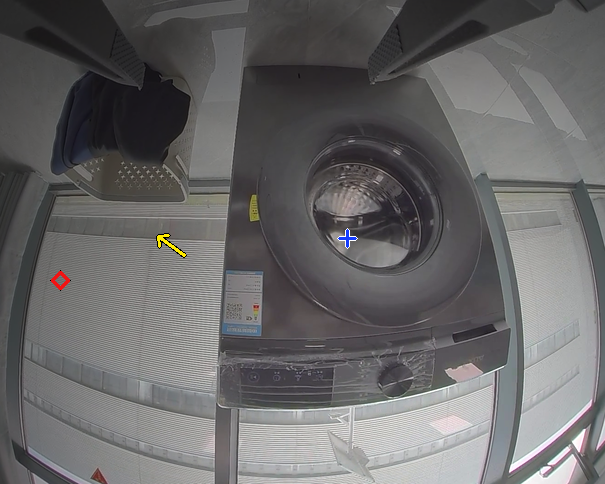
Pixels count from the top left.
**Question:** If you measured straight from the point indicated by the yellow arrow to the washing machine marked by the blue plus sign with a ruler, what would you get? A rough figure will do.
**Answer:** About 1.14 meters.

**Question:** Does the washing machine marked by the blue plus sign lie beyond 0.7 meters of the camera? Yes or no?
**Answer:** No

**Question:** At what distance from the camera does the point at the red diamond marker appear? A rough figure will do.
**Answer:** The point at the red diamond marker sits about 1.04 meters away.

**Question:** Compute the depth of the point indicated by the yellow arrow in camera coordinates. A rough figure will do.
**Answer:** Estimated at 1.19 meters.

